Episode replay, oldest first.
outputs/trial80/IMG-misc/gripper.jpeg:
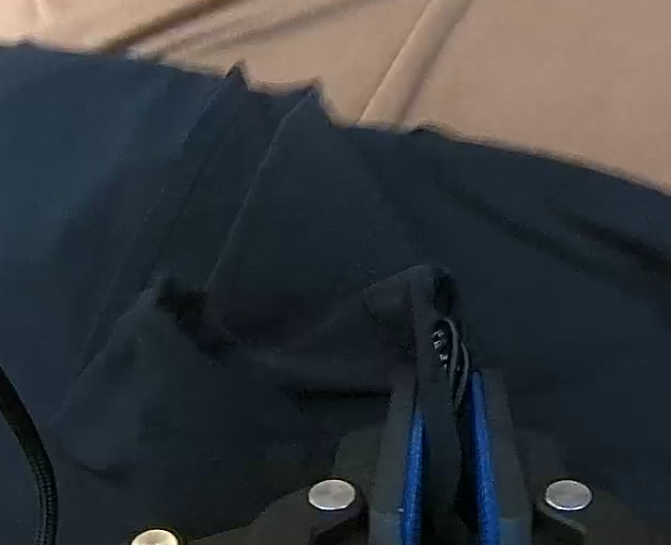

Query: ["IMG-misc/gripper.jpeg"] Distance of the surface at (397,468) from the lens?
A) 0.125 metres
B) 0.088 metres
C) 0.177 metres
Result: B
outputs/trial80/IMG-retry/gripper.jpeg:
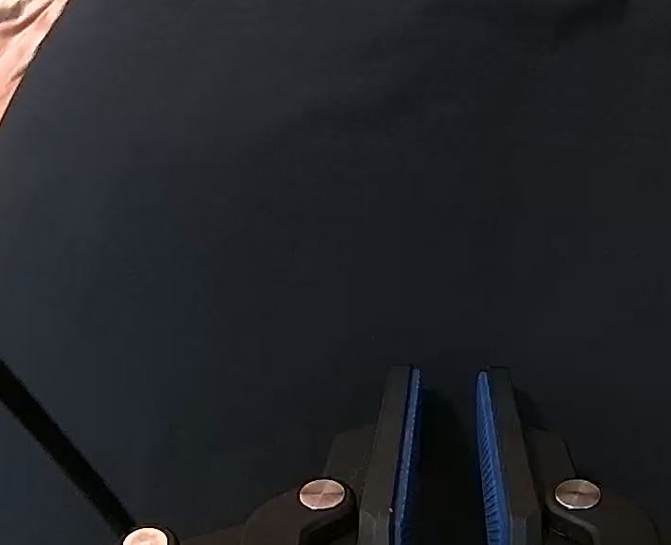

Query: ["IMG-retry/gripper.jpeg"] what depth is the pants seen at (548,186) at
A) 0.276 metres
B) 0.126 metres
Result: B
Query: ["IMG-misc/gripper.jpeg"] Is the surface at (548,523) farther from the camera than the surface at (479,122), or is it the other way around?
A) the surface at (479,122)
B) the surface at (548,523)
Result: A
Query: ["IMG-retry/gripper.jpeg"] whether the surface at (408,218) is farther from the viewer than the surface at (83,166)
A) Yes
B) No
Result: B
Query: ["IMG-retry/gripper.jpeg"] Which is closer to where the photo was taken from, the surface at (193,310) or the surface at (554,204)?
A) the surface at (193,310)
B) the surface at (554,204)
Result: B
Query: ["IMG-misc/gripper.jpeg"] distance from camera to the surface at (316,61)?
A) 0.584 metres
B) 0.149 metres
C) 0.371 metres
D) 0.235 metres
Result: D
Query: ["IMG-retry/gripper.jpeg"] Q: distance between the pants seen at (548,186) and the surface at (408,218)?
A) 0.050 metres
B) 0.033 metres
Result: B
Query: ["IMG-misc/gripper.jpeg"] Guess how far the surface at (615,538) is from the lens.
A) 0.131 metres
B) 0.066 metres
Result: B
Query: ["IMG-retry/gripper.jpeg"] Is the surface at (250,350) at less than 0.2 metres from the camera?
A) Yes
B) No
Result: A
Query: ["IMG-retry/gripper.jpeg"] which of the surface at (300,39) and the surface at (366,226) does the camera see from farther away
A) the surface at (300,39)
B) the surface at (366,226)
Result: A
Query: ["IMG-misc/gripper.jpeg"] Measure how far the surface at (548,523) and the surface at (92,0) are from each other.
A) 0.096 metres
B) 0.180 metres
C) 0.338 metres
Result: C
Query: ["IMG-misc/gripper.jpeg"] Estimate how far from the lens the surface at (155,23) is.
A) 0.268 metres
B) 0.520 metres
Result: A
